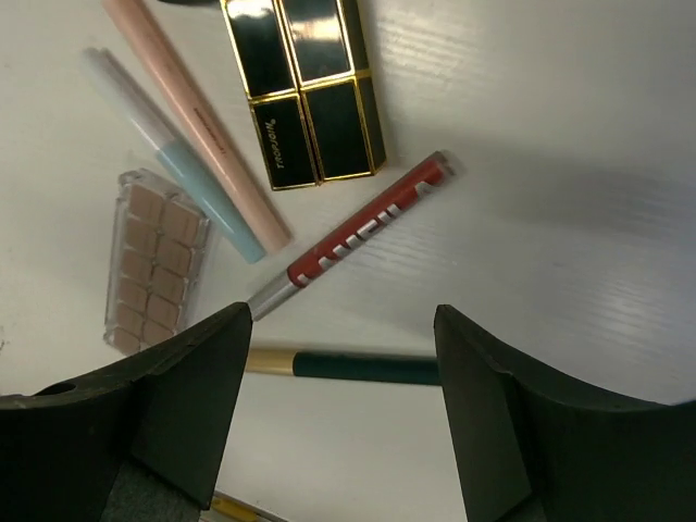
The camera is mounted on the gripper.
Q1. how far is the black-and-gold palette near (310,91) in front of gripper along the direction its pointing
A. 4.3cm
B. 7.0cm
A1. B. 7.0cm

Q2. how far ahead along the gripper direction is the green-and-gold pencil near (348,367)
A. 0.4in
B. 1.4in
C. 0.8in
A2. C. 0.8in

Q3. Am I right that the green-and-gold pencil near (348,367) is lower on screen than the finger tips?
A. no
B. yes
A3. B. yes

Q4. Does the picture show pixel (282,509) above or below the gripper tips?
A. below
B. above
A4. A. below

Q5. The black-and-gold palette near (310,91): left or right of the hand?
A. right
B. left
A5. B. left

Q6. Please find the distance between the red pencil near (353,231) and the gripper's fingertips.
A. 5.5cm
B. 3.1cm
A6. A. 5.5cm

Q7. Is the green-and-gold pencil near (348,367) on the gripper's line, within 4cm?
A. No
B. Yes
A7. A. No

